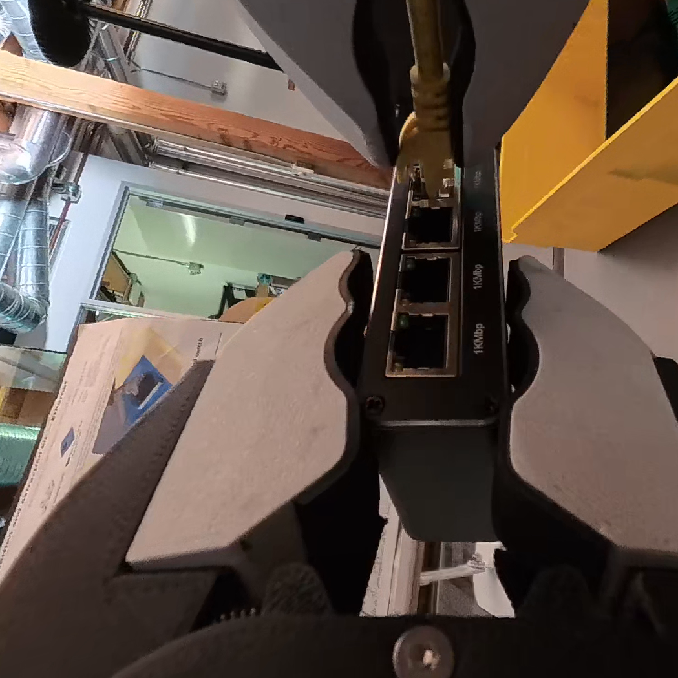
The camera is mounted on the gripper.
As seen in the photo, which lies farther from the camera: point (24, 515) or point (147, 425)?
Point (24, 515).
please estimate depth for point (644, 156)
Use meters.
0.291 meters.
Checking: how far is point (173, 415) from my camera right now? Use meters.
0.090 meters.
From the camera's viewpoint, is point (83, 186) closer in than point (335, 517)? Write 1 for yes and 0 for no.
0
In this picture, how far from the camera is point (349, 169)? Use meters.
3.116 meters.
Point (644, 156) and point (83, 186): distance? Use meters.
4.587 meters.
